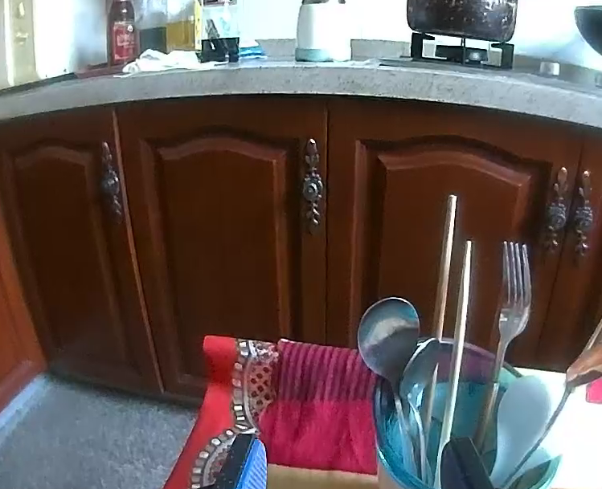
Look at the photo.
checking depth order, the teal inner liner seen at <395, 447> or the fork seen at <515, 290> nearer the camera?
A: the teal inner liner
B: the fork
A
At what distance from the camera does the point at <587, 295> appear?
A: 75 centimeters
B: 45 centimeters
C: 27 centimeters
A
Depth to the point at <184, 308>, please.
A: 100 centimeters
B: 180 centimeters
A
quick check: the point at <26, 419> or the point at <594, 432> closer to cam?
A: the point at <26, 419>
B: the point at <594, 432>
B
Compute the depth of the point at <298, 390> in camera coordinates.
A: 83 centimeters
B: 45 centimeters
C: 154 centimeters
B
